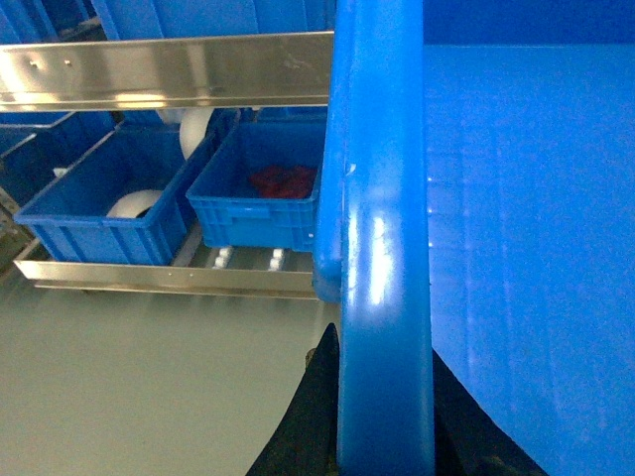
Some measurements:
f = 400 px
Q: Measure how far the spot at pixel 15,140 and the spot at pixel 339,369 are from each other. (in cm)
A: around 164.3 centimetres
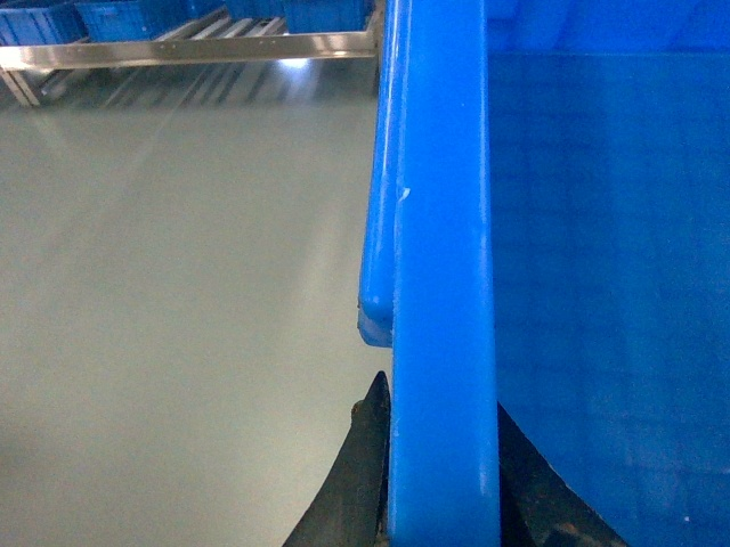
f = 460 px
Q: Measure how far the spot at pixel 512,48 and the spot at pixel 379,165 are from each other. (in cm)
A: around 23.5 centimetres
